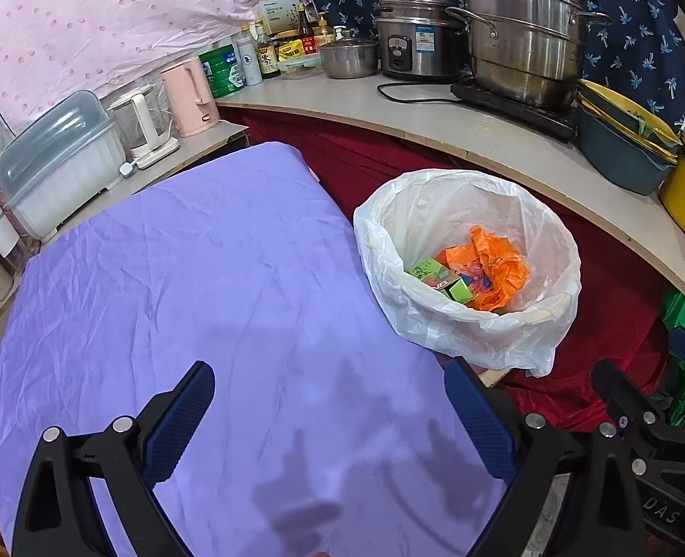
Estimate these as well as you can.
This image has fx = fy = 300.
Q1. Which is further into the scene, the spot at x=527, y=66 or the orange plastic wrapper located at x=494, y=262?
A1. spot at x=527, y=66

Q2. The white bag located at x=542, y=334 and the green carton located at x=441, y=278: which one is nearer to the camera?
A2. white bag

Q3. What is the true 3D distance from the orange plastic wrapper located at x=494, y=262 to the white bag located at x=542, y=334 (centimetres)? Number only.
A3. 9.7

